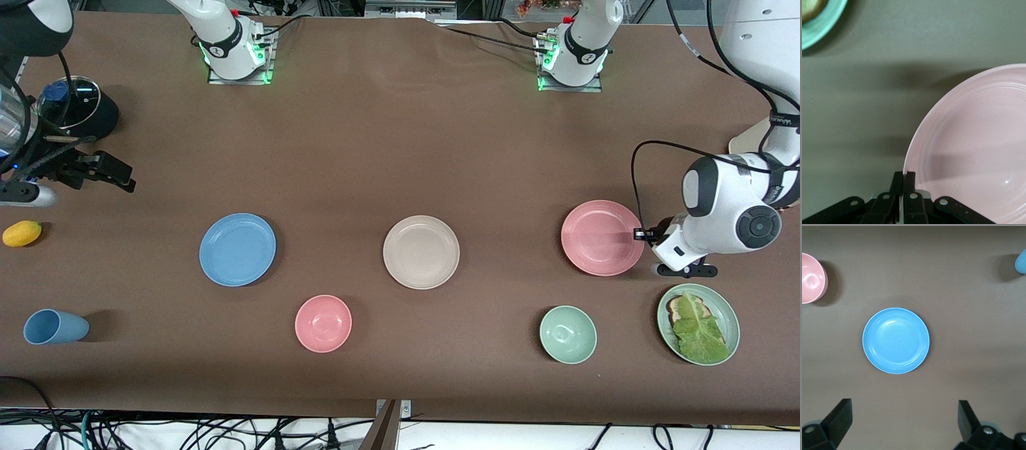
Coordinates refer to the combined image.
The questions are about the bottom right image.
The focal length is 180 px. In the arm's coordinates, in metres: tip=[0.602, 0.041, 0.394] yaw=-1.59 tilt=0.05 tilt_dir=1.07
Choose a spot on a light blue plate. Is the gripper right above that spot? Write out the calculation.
Light blue plate: at (896, 341)
Spot straight below the gripper: (919, 346)
Offset right in the image ≈ -0.070 m
Offset up in the image ≈ 0.015 m
Image right, in the arm's axes = (cos(yaw), sin(yaw)) = (cos(-1.59), sin(-1.59)) = (-0.019, -1.000)
Image up, in the arm's axes = (-sin(yaw), cos(yaw)) = (1.000, -0.019)
Move = offset right * image right + offset up * image up = -0.070 * (-0.019, -1.000) + 0.015 * (1.000, -0.019) = (0.016, 0.070) m
New position = tip + move = (0.602, 0.041) + (0.016, 0.070) = (0.618, 0.111) m
Length of the move = sqrt(0.016^2 + 0.070^2) = 0.072 m
Lined up (within 0.02 m)? 0.072 >= 0.02, so no
